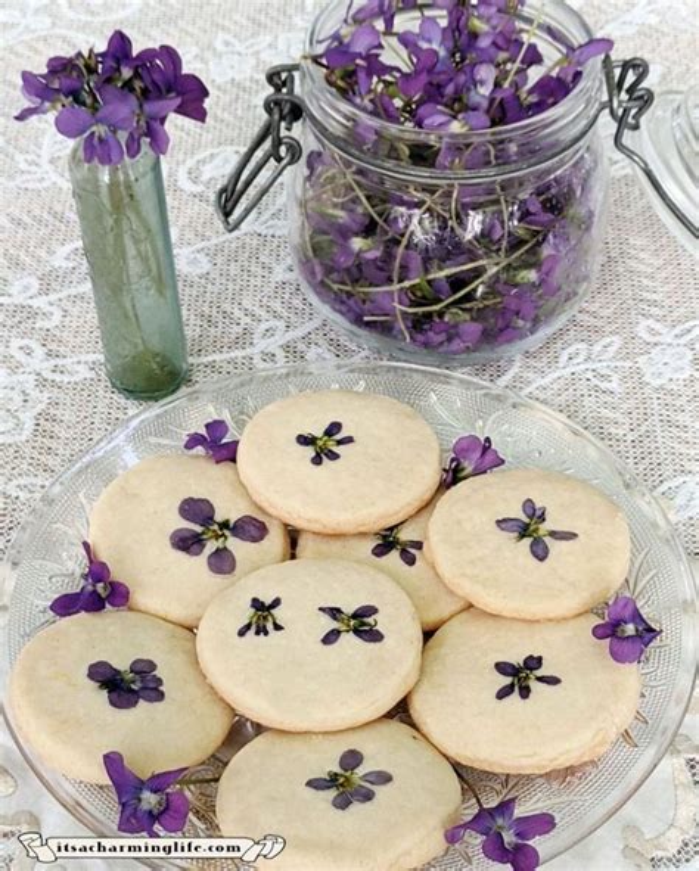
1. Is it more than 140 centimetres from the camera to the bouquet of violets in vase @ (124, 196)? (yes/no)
no
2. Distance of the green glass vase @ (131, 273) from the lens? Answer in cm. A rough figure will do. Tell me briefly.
Around 63 centimetres.
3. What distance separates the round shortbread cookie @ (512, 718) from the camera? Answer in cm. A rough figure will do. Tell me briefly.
53 centimetres from the camera.
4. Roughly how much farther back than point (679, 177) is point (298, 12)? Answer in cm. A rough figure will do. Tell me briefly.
Approximately 12 centimetres.
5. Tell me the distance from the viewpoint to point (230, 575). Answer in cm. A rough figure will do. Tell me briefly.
Roughly 57 centimetres.
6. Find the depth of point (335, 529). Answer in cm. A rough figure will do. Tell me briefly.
Close to 58 centimetres.
